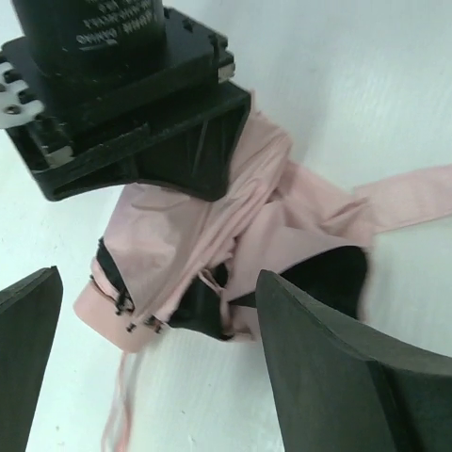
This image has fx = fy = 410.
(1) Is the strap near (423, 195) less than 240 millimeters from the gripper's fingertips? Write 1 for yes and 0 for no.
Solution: 1
